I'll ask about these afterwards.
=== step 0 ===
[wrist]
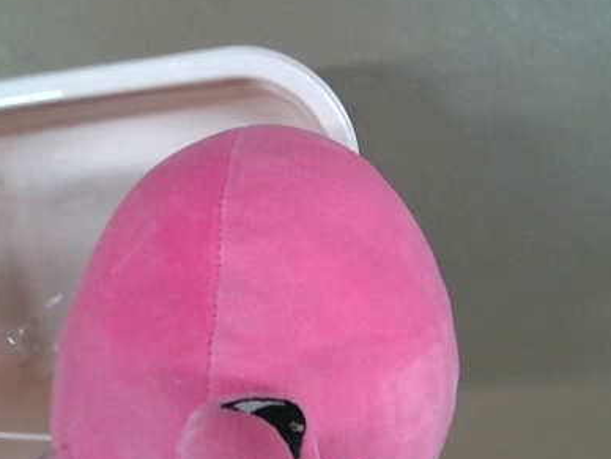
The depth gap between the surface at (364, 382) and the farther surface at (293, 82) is 116 millimetres.
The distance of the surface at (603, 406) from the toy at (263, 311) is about 423 millimetres.
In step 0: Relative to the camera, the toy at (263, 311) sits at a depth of 177 millimetres.
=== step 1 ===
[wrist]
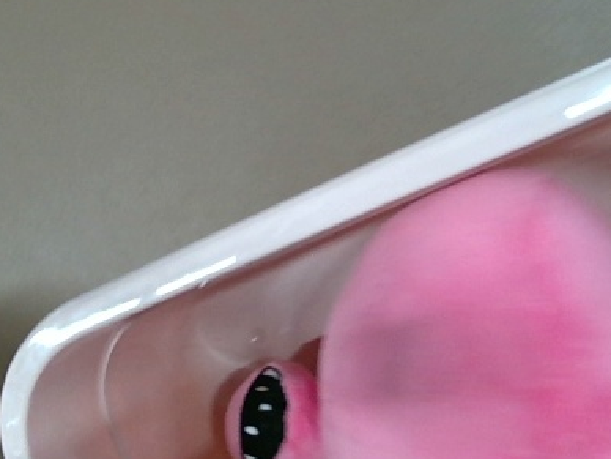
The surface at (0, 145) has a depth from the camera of 364 millimetres.
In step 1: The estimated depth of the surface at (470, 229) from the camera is 205 millimetres.
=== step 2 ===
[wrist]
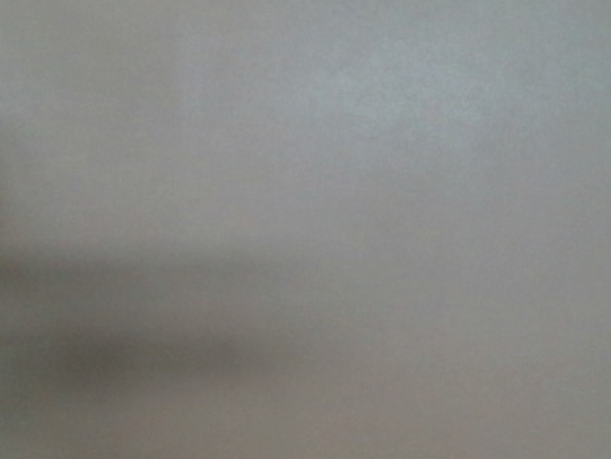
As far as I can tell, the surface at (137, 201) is 647 millimetres from the camera.
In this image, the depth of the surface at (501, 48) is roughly 634 millimetres.
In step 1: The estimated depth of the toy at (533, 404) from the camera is 195 millimetres.
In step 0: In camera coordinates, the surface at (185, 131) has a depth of 445 millimetres.
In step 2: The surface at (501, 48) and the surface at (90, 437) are 613 millimetres apart.
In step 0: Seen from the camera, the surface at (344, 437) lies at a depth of 169 millimetres.
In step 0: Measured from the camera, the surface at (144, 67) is 298 millimetres away.
